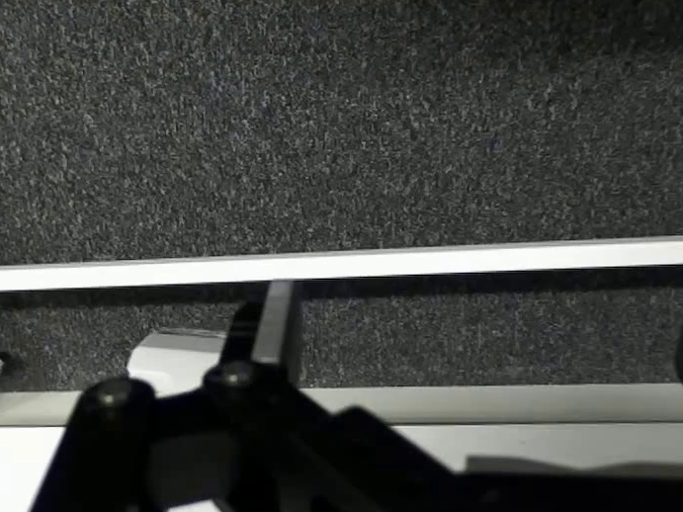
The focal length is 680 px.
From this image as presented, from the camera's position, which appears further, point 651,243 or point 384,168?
point 384,168

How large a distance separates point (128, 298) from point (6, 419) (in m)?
0.280

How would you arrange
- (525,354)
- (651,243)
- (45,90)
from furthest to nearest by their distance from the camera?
1. (525,354)
2. (45,90)
3. (651,243)

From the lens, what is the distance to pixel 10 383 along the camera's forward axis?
1104 mm

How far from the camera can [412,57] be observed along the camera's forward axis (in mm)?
886

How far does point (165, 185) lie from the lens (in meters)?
0.969

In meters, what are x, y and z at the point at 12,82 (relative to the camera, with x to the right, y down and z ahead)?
(-0.461, -0.243, 0.940)

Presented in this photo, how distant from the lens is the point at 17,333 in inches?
42.18

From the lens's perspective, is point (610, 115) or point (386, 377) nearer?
point (610, 115)

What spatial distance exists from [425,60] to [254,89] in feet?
0.750

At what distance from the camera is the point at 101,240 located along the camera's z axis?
3.297 feet

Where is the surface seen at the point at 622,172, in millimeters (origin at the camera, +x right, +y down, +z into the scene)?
(369, -110, 910)

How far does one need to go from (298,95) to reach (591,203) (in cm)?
41.9

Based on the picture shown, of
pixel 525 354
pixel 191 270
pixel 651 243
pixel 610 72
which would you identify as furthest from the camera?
pixel 525 354

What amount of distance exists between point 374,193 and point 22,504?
684mm

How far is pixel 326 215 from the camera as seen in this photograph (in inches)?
37.95

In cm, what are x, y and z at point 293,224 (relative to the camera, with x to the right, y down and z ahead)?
(-7.0, -4.4, 97.2)

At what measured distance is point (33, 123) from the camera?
0.956 m

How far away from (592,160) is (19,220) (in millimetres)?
825

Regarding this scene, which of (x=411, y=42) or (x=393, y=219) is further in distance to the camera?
(x=393, y=219)

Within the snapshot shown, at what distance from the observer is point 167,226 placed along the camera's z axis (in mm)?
989

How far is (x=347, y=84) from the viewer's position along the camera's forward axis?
903 millimetres

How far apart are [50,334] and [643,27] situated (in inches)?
37.54
